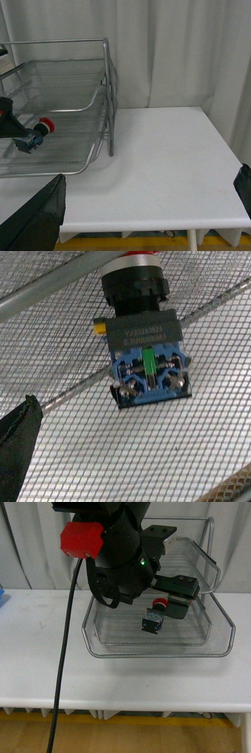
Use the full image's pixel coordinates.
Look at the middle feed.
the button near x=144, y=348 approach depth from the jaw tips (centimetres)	4
